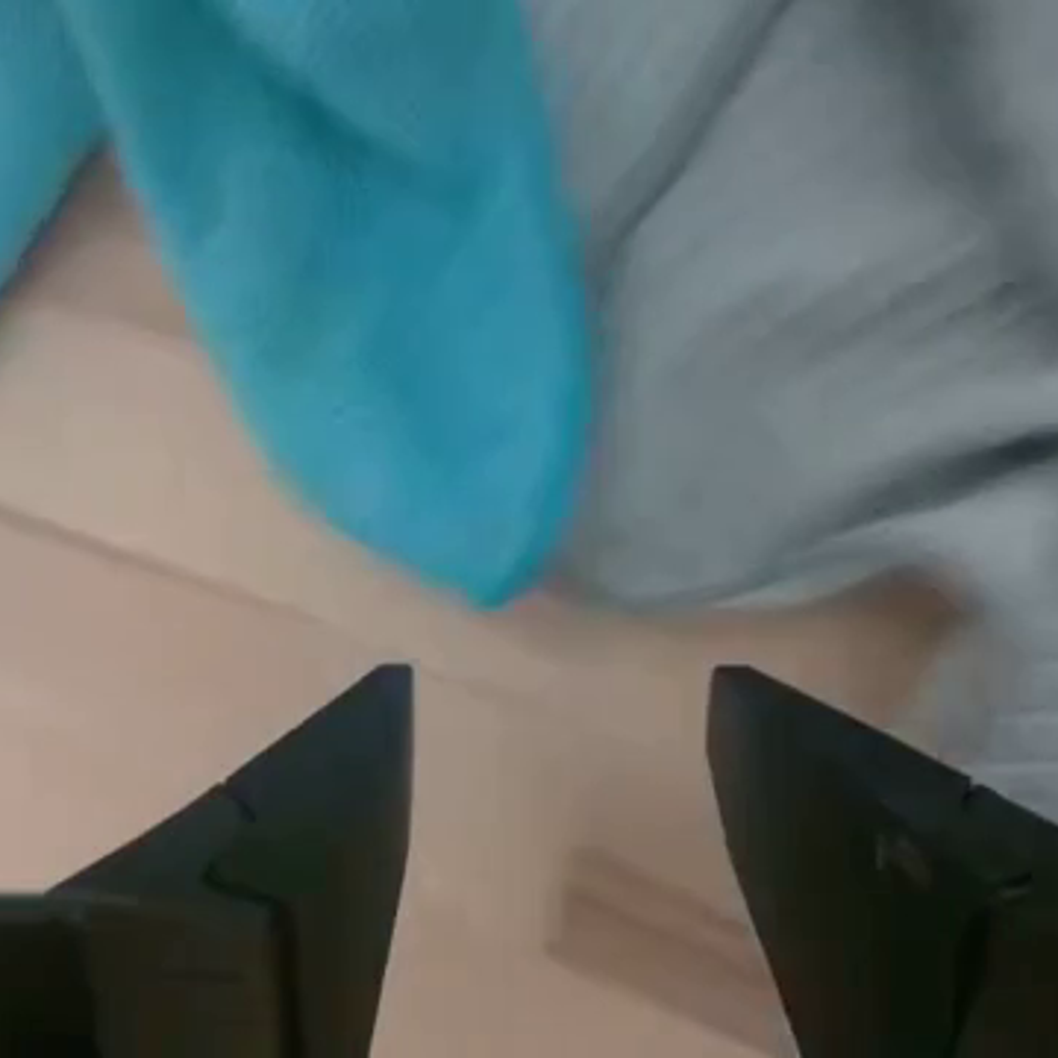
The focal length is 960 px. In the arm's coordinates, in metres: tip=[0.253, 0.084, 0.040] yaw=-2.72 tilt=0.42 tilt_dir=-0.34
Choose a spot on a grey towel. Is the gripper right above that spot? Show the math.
Grey towel: pixel (997, 351)
Where the gripper would land: (634, 617)
Gap right in the picture ≈ 0.056 m
Gap up in the picture ≈ 0.044 m
Picture right, in the arm's axes = (cos(yaw), sin(yaw)) = (cos(-2.72), sin(-2.72)) = (-0.912, -0.409)
Picture up, in the arm's axes = (-sin(yaw), cos(yaw)) = (0.409, -0.912)
Move = gap right × picture right + gap up × picture up = 0.056 × (-0.912, -0.409) + 0.044 × (0.409, -0.912) = (-0.033, -0.063) m
New position = tip + move = (0.253, 0.084) + (-0.033, -0.063) = (0.220, 0.021) m
Distance to move = √((-0.033)² + (-0.063)²) = 0.071 m
Lined up (within 0.02 m)? 0.071 ≥ 0.02, so no
